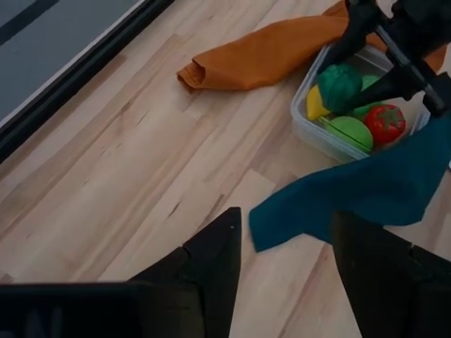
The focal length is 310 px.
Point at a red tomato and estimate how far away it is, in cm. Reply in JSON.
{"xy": [384, 123], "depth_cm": 41.6}
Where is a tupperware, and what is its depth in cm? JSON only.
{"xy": [309, 127], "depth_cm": 37.2}
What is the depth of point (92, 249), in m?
0.349
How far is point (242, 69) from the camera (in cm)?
45.1
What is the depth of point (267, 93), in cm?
46.0
